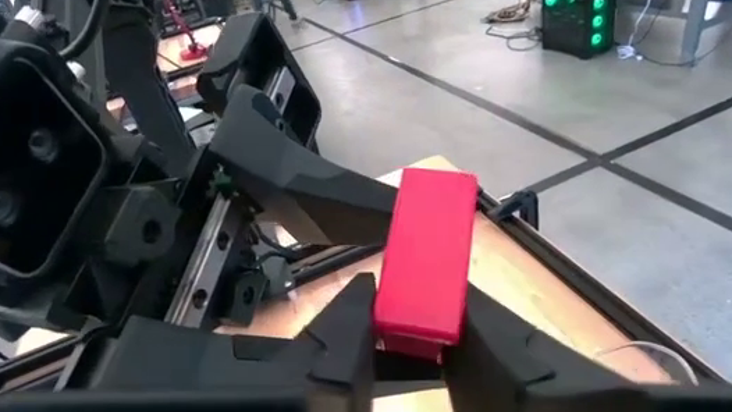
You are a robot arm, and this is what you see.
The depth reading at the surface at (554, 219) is 1.89 m.
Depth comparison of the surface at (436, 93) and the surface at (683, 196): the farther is the surface at (436, 93).
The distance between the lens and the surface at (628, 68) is 2.91 m.
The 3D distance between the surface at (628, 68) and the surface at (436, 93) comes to 1.24 m.
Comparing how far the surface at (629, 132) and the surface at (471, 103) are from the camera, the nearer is the surface at (629, 132).
